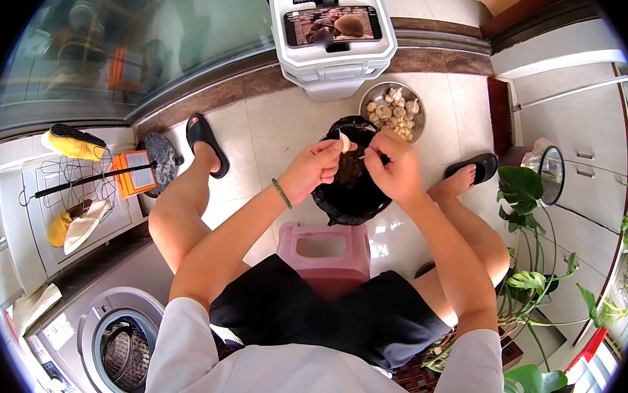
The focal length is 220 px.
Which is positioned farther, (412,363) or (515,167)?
(412,363)

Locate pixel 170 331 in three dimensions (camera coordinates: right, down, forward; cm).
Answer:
(-19.6, 18.0, 21.2)

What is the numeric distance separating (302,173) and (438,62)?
0.777m

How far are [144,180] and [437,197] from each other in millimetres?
1143

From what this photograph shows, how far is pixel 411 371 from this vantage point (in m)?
0.594

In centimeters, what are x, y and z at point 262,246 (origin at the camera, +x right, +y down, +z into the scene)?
(-20.3, 19.7, 84.2)

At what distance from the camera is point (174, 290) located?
0.970ft

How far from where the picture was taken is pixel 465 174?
2.279 feet

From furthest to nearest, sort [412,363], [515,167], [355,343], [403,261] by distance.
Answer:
[403,261]
[412,363]
[515,167]
[355,343]

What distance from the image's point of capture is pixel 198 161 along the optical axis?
0.643 meters

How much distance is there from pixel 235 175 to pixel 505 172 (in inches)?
38.85

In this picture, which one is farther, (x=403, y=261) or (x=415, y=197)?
(x=403, y=261)

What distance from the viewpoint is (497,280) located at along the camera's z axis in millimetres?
295

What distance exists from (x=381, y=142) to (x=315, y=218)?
55.0 centimetres

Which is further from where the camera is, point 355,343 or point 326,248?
point 326,248

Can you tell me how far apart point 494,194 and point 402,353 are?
83.3cm

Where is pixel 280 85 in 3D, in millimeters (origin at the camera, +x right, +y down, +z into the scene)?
(-123, -402, 726)

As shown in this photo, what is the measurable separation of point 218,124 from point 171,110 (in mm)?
258

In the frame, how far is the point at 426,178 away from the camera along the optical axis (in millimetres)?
763

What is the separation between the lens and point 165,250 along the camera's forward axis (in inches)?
13.14

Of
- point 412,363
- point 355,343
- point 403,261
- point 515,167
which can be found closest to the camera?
point 355,343

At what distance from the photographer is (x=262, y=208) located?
354mm

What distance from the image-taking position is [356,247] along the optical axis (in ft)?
2.168
